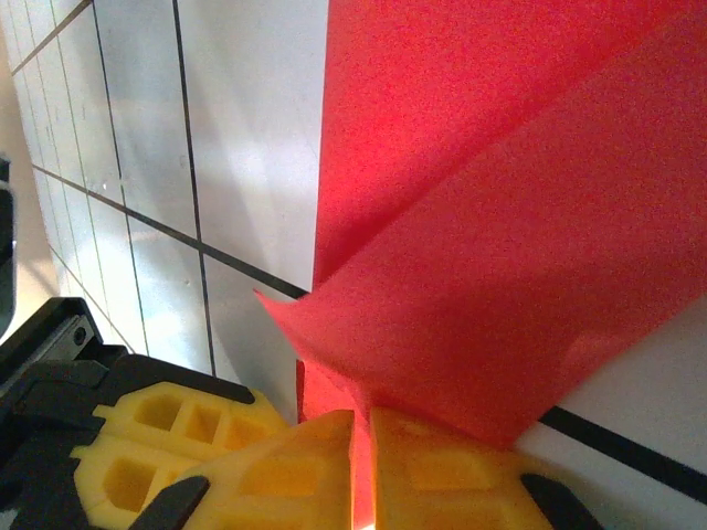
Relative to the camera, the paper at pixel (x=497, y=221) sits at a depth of sixty millimetres.
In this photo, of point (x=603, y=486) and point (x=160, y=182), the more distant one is point (x=160, y=182).
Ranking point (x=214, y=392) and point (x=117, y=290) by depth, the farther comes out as point (x=117, y=290).
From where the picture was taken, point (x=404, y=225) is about seventy-one millimetres away.
